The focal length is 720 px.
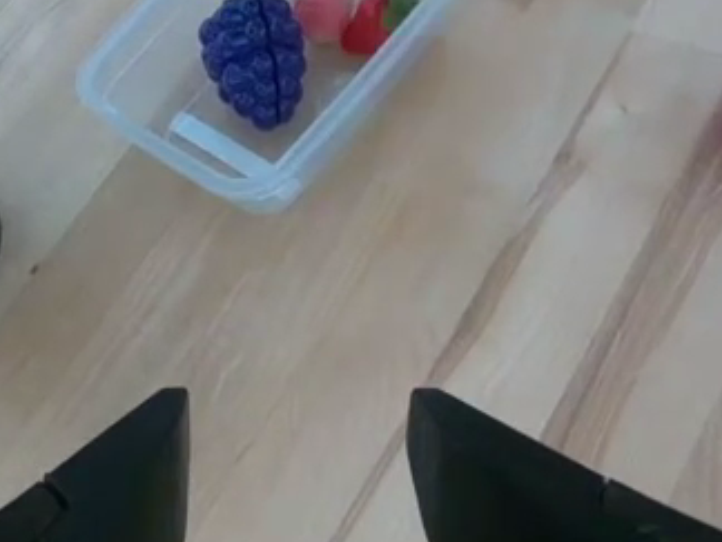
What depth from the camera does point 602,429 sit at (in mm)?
285

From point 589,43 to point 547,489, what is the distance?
32.5cm

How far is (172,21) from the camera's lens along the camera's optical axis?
0.395 metres

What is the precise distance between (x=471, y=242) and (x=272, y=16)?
134mm

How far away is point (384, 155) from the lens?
34.5cm

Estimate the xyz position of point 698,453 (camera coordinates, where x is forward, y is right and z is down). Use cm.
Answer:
(27.9, 11.9, 6.6)

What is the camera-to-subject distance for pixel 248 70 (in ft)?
1.076

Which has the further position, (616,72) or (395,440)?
(616,72)

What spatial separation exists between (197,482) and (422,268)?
13.1 cm

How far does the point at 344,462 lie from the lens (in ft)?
0.936

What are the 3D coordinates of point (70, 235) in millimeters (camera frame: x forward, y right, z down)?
(341, -144, -18)

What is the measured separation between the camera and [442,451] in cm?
9.3

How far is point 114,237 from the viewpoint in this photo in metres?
0.338

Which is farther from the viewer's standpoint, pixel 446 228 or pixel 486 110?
pixel 486 110

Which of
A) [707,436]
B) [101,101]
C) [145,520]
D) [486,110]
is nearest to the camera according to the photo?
[145,520]

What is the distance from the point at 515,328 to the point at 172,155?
0.515 feet

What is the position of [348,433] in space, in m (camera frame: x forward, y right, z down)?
(0.291, -0.006, 0.065)

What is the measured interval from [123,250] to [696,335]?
0.803ft

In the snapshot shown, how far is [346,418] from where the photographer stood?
0.293 meters

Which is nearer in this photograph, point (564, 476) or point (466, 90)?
point (564, 476)

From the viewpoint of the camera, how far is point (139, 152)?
0.359 m

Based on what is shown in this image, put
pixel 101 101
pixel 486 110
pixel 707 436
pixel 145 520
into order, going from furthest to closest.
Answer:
pixel 486 110, pixel 101 101, pixel 707 436, pixel 145 520

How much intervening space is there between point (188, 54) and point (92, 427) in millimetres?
204
